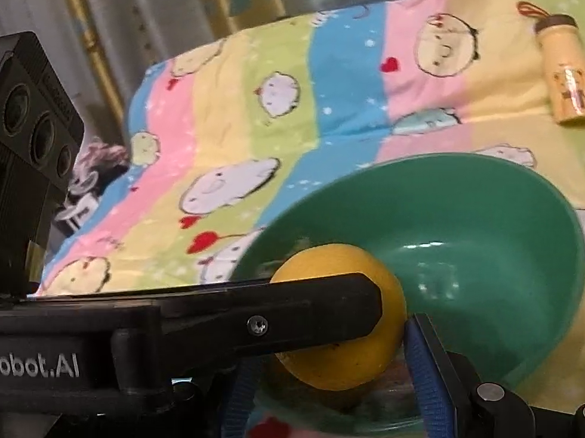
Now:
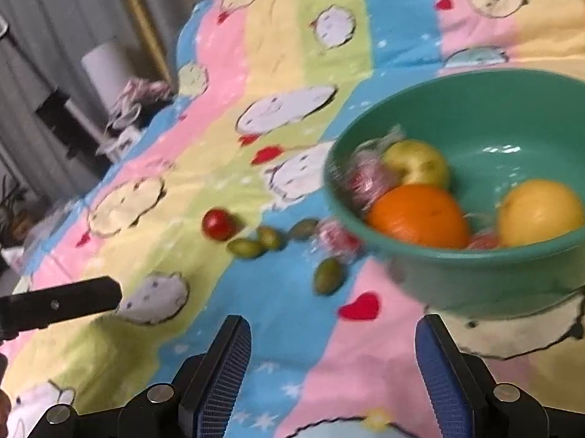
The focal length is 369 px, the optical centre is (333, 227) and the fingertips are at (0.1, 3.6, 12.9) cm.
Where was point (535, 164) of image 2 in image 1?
[474, 262]
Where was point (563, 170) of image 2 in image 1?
[505, 268]
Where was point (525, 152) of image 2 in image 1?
[463, 247]
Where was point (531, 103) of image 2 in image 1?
[469, 192]
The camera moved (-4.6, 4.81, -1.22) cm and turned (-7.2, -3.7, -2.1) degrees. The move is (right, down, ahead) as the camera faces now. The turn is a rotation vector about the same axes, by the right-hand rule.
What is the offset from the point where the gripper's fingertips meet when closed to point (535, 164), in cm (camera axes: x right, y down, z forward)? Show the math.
In image 1: (474, 262)
Lens distortion: too large to triangulate
Estimated depth ≈ 26.5 cm
Right of the camera ≈ 16.4 cm
Down from the camera ≈ -5.1 cm
Offset = (right, down, depth) − fingertips = (16.4, -5.1, 26.5) − (0.1, 3.6, 12.9) = (16.3, -8.7, 13.6) cm
Is that point where the fingertips would close? no
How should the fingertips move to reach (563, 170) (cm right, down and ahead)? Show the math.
In image 1: (505, 268)
Lens distortion: too large to triangulate
Estimated depth ≈ 24.5 cm
Right of the camera ≈ 17.9 cm
Down from the camera ≈ -4.4 cm
Offset = (right, down, depth) − fingertips = (17.9, -4.4, 24.5) − (0.1, 3.6, 12.9) = (17.8, -8.0, 11.6) cm
Is that point where the fingertips would close? no
